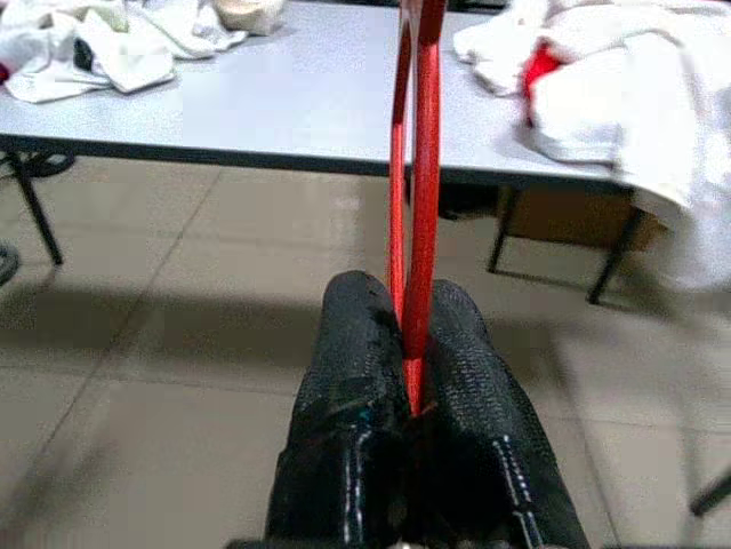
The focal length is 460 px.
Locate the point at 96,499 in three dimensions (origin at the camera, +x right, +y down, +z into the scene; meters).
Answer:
(-0.488, 0.422, 0.843)

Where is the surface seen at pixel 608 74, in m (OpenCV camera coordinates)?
(0.230, -0.182, 0.430)

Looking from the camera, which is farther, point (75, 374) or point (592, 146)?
point (75, 374)

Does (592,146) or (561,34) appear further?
(561,34)

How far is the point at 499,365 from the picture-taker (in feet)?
0.219

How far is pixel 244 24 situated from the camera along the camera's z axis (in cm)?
66.1

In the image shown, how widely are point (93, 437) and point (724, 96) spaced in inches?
44.49

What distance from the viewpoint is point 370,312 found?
71mm

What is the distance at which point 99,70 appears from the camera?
1.609 ft

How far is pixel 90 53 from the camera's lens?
0.490 m

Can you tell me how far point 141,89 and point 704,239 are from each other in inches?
23.08

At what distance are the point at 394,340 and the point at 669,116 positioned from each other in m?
0.441

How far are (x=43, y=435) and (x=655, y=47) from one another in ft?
3.893

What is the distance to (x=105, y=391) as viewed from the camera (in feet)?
3.341

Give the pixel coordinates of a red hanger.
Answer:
(416, 170)

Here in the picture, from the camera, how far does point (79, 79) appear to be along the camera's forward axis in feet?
1.591

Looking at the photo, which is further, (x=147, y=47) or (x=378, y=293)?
(x=147, y=47)

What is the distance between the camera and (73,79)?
48.4 cm
